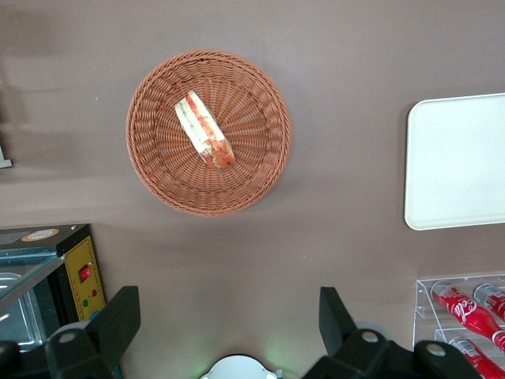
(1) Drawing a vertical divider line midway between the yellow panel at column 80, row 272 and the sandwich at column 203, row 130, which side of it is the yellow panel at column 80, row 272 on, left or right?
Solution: Left.
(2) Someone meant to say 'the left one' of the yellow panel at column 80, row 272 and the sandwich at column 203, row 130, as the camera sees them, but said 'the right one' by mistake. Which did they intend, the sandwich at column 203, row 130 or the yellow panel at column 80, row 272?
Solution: The yellow panel.
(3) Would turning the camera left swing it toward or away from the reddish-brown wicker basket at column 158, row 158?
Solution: Toward.
